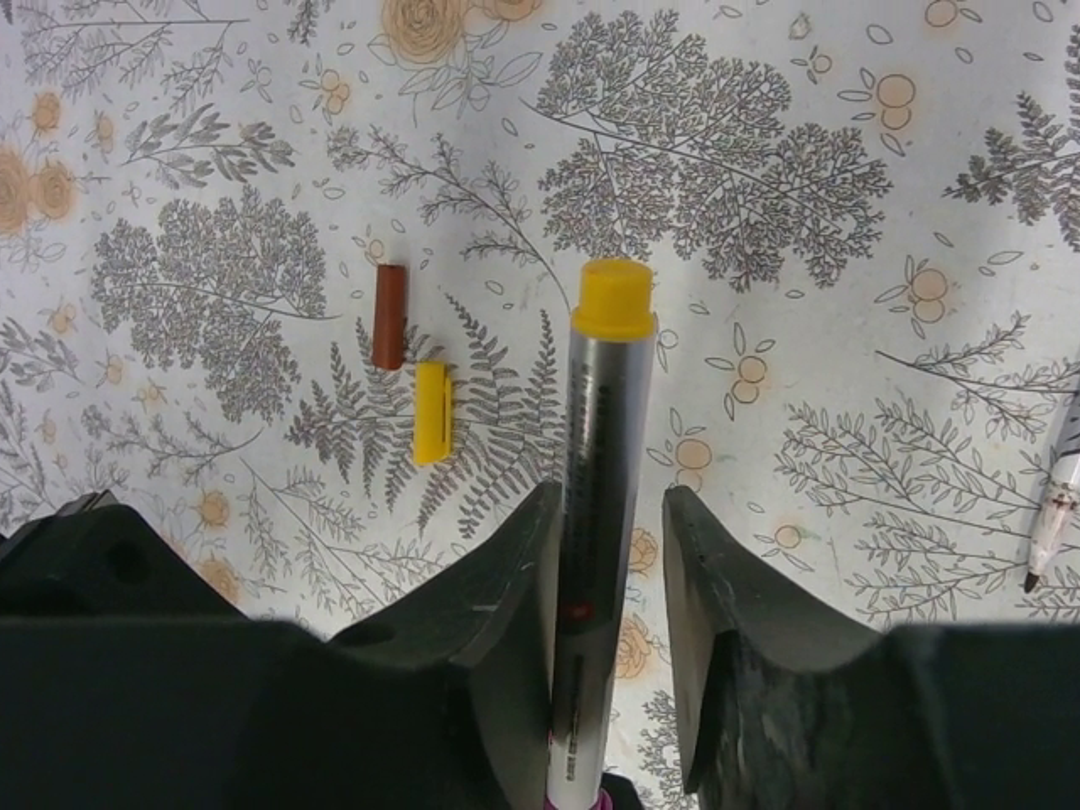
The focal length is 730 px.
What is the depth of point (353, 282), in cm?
30.6
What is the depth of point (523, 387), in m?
0.281
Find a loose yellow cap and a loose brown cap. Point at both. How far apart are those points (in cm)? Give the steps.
Loose yellow cap: pixel (431, 409), depth ≈ 28.7 cm
Loose brown cap: pixel (388, 318), depth ≈ 29.1 cm
Gap in the image plane ≈ 4.0 cm
Depth gap = 29.1 - 28.7 = 0.4 cm
Total distance = √(gap in the image plane² + depth gap²) = √(4.0² + 0.4²) = 4.0 cm
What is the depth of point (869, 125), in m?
0.225
